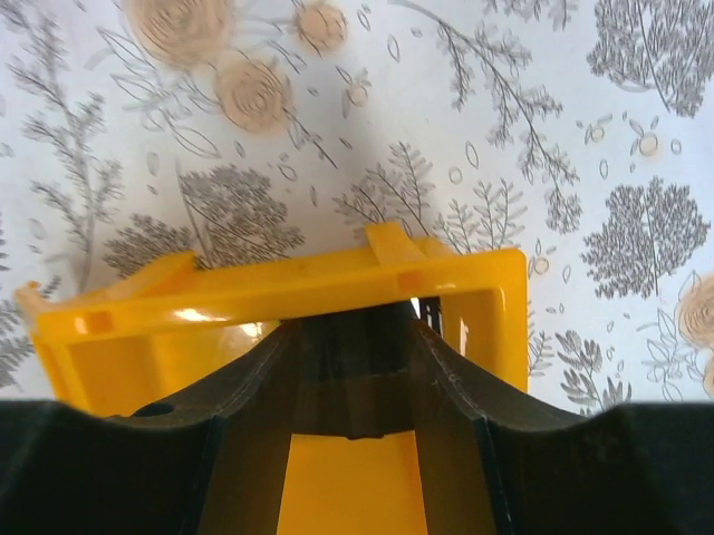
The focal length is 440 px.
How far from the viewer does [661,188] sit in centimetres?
20.5

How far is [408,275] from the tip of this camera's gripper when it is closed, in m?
0.04

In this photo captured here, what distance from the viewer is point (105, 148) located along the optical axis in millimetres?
182

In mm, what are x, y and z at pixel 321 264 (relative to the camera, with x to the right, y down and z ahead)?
(-15, -3, 188)

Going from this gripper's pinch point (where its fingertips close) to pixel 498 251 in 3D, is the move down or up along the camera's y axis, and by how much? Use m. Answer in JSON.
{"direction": "up", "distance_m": 0.026}

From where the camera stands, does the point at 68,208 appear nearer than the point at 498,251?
No

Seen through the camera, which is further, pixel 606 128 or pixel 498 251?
pixel 606 128

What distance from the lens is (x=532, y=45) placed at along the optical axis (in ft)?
0.60

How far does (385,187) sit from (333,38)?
6.4cm

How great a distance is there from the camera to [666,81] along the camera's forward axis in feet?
0.63

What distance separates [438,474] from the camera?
0.09 metres

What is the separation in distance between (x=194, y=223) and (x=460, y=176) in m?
0.12

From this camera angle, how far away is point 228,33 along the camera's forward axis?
0.17 metres

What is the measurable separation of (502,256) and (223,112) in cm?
12.9

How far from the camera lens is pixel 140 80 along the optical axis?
0.18 m

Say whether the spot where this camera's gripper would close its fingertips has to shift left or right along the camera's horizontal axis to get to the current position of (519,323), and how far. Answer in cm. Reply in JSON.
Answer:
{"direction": "right", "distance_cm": 5.0}

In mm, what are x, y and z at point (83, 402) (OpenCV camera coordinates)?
(-105, 50, 165)

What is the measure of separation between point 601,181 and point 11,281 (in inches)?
10.74

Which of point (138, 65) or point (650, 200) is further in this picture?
point (650, 200)

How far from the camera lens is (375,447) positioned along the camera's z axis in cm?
22.3

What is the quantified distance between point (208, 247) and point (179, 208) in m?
0.02

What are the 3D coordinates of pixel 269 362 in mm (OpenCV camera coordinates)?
(-21, 21, 102)

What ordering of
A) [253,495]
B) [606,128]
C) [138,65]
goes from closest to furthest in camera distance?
[253,495], [138,65], [606,128]

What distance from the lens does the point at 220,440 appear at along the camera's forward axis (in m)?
0.06

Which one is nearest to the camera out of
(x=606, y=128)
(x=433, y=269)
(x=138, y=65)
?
(x=433, y=269)

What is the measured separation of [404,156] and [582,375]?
0.489 feet

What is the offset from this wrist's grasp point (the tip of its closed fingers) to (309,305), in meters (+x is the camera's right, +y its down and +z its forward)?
(-0.012, -0.010, -0.025)
